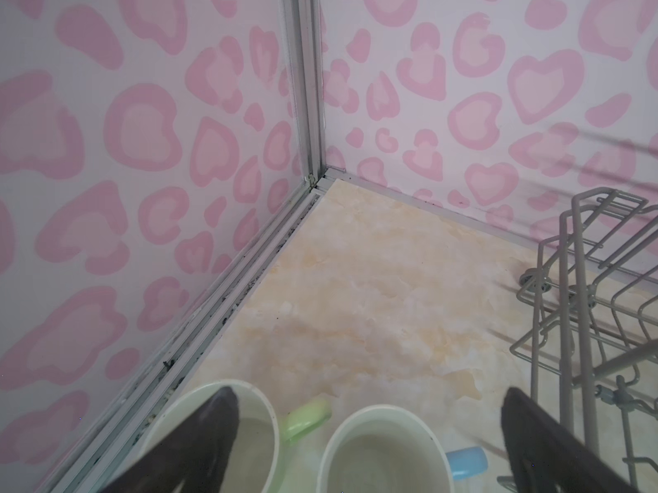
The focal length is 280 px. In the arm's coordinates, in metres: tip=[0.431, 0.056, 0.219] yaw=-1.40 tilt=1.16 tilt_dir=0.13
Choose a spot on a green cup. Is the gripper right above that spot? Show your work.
Green cup: pixel (251, 466)
Going straight down, the gripper lands at: (344, 459)
Gap right in the image ≈ -0.082 m
Gap up in the image ≈ -0.004 m
Image right, in the arm's axes = (cos(yaw), sin(yaw)) = (cos(-1.40), sin(-1.40)) = (0.170, -0.985)
Image up, in the arm's axes = (-sin(yaw), cos(yaw)) = (0.985, 0.170)
Move = gap right × image right + gap up × image up = -0.082 × (0.170, -0.985) + (-0.004) × (0.985, 0.170) = (-0.018, 0.080) m
Target = tip + move = (0.431, 0.056) + (-0.018, 0.080) = (0.413, 0.136) m
Length of the move = √((-0.018)² + 0.080²) = 0.082 m
Lined up (within 0.02 m)? 0.082 ≥ 0.02, so no
